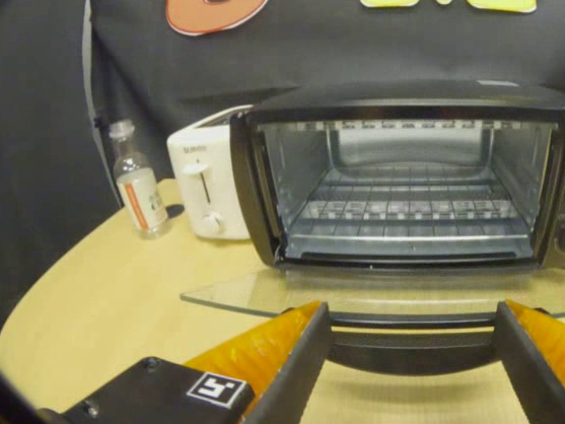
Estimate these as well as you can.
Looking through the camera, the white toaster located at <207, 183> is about 393 millimetres away.
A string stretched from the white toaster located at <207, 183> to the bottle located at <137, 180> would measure 143 millimetres.
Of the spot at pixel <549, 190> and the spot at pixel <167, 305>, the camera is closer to the spot at pixel <549, 190>.
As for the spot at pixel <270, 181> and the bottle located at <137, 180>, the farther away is the bottle located at <137, 180>.
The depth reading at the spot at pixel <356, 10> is 489 millimetres.
